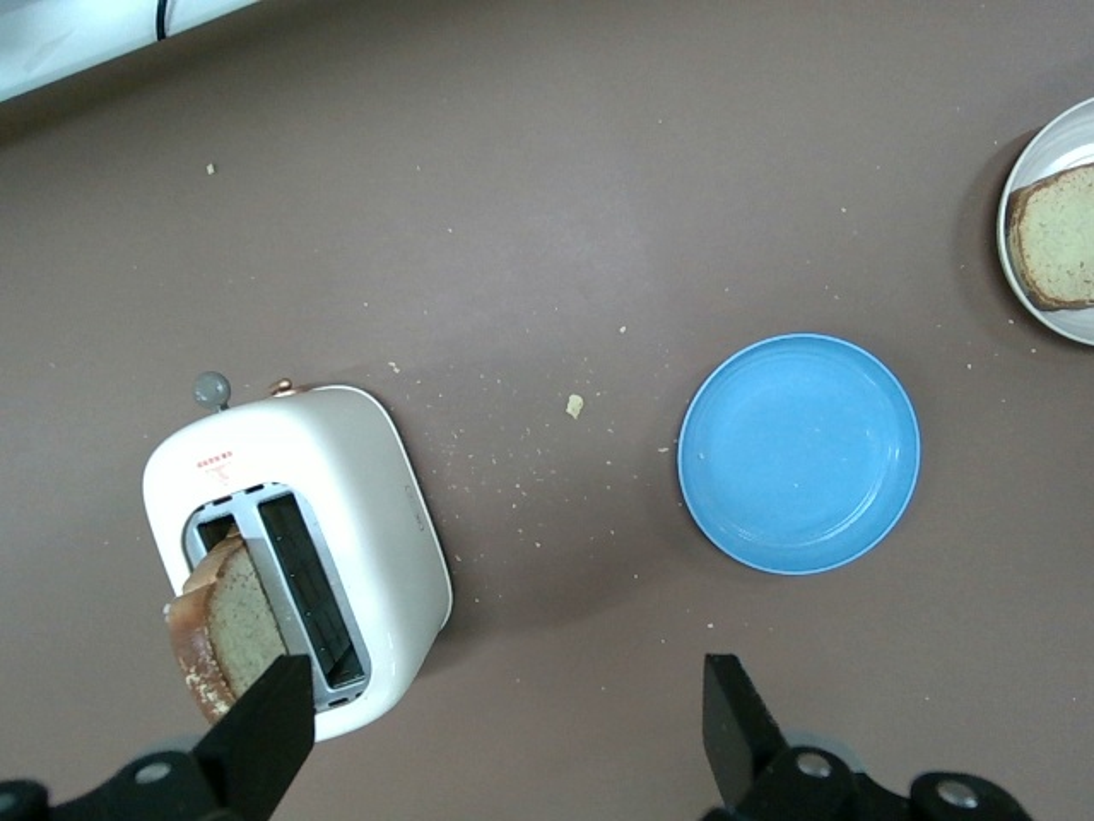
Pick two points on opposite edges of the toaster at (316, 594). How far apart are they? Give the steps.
True span ~ 21.4 cm
Edge pixels: (245, 404), (365, 722)
Span in pixels = sqrt((365 - 245)**2 + (722 - 404)**2) = 340 px
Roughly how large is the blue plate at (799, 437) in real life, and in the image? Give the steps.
True span ~ 19.9 cm
Edge pixels: (799, 334), (799, 573)
Span in pixels = 573 - 334 = 239 px
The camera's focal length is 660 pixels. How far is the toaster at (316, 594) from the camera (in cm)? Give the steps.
Distance from the camera = focal length * true span / span in pixels = 660 * 21.4 / 340 = 41.5 cm
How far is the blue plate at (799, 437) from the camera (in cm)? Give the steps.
Distance from the camera = focal length * true span / span in pixels = 660 * 19.9 / 239 = 55.0 cm
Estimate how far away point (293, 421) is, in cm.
41.0
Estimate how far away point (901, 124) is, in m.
0.535
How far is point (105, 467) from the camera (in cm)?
57.2
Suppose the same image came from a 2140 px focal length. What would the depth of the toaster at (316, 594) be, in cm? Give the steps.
Distance from the camera = focal length * true span / span in pixels = 2140 * 21.4 / 340 = 134.7 cm
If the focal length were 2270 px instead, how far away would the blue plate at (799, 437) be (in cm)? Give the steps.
Distance from the camera = focal length * true span / span in pixels = 2270 * 19.9 / 239 = 189.0 cm
